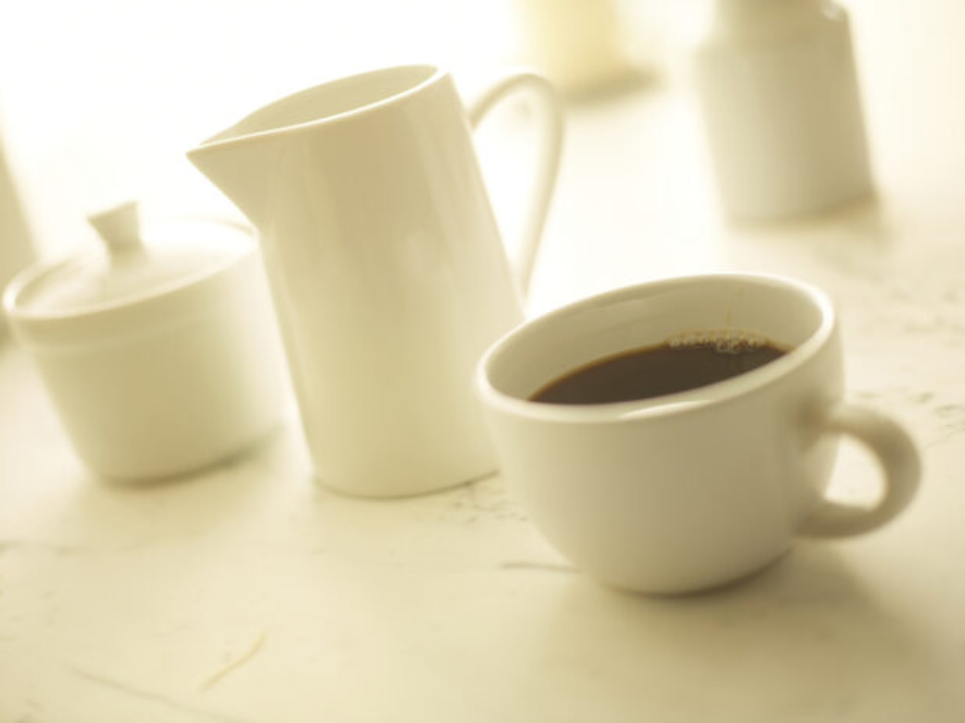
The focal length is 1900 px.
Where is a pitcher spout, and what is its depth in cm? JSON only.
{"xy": [238, 169], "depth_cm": 54.6}
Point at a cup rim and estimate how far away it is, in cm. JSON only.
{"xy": [672, 398], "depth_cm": 46.1}
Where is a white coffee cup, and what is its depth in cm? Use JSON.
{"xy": [686, 441], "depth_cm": 45.6}
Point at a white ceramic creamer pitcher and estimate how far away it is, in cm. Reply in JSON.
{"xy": [384, 266], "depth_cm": 55.1}
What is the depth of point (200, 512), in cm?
61.5
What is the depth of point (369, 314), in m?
0.556
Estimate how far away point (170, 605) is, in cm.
55.9
